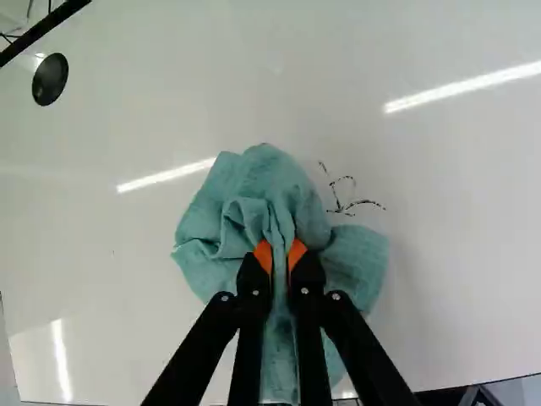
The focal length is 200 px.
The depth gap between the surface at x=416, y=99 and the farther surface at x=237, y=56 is 4.5 centimetres.
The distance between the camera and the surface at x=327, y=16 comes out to 21.6 centimetres.
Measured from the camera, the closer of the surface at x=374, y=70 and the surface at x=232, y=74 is the surface at x=374, y=70.
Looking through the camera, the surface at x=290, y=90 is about 22.2 centimetres away.
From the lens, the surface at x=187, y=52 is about 25.5 centimetres away.
